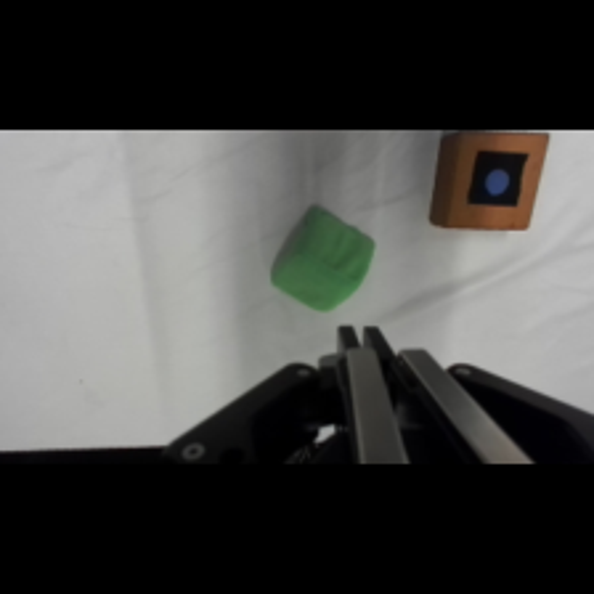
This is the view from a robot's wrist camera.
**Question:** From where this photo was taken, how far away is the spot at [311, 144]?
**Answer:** Looks like 13 inches.

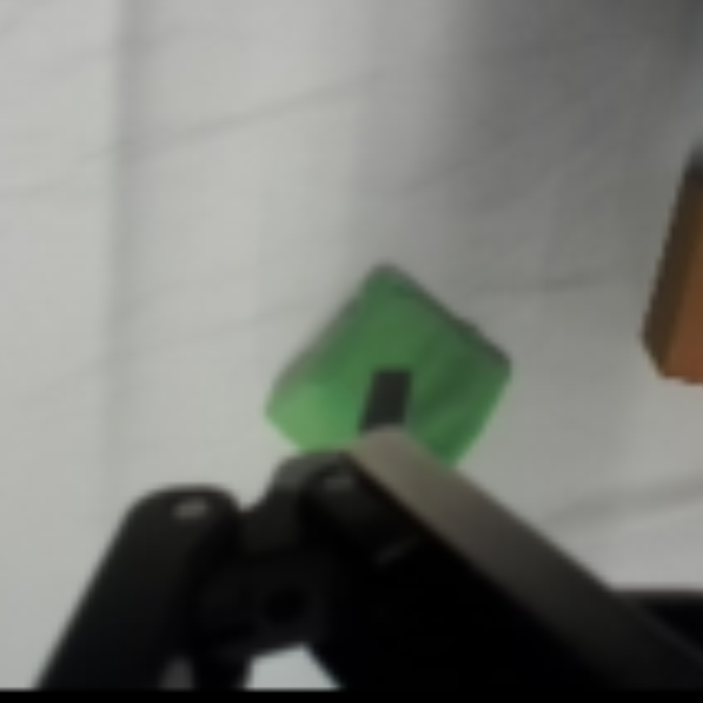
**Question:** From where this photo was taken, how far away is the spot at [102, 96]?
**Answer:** Looks like 15 inches.

